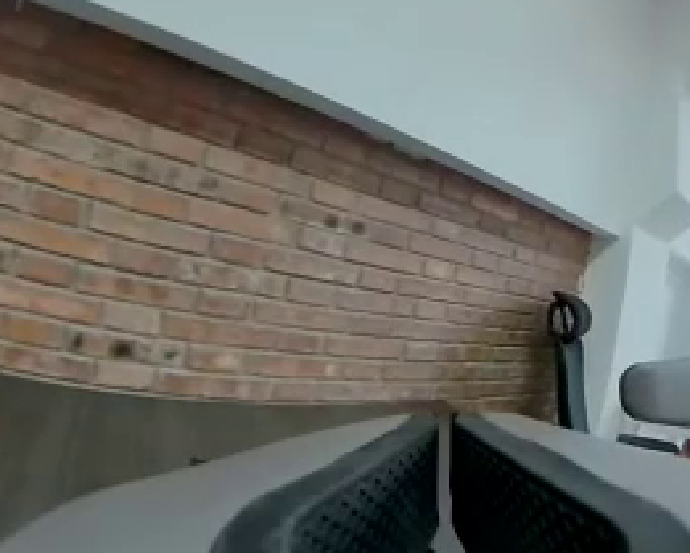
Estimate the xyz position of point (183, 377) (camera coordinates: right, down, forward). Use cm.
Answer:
(-34.0, 21.2, 84.9)

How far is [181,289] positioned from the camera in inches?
32.53

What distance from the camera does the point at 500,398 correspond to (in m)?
1.296

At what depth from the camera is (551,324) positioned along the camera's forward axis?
123.5cm

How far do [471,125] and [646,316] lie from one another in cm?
118.9

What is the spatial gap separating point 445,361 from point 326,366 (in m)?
0.380

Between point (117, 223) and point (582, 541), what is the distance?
2.819ft

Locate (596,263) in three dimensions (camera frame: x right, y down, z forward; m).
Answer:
(1.003, -0.031, 1.405)

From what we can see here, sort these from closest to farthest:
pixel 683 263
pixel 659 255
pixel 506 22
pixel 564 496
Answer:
1. pixel 564 496
2. pixel 506 22
3. pixel 659 255
4. pixel 683 263

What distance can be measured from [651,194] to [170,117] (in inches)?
62.03

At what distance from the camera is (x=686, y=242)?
1.661 m

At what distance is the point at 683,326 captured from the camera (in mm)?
1778

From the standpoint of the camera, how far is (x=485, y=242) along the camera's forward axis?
117.5 cm

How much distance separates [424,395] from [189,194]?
814 millimetres

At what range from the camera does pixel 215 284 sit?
0.856 metres

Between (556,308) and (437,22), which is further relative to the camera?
(556,308)

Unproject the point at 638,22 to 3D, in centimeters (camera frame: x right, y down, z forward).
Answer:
(129.1, -114.8, 126.1)

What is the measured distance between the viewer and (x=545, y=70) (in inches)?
40.08

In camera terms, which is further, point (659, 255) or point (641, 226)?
point (659, 255)

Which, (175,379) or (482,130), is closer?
(175,379)

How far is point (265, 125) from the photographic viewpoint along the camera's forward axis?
0.848 meters

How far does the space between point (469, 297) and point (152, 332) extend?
0.845 metres

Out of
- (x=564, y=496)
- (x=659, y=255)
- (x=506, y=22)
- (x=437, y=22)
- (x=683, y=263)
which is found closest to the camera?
(x=564, y=496)
